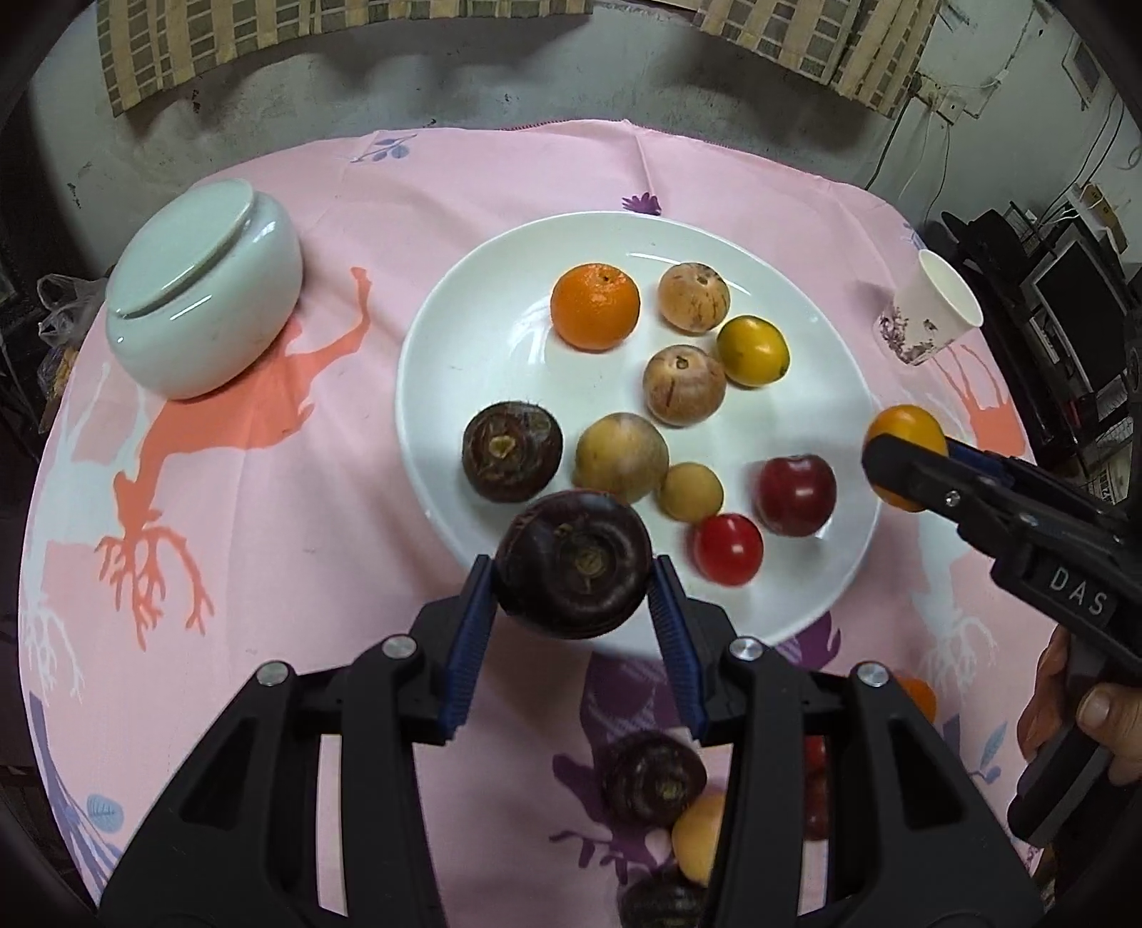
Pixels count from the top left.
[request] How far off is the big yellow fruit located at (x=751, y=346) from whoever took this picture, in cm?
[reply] About 21.2 centimeters
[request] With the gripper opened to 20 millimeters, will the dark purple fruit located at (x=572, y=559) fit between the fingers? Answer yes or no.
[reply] No
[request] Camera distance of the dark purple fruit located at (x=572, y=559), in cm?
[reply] About 10.8 centimeters
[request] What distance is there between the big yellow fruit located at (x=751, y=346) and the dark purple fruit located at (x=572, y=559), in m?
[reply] About 0.163 meters
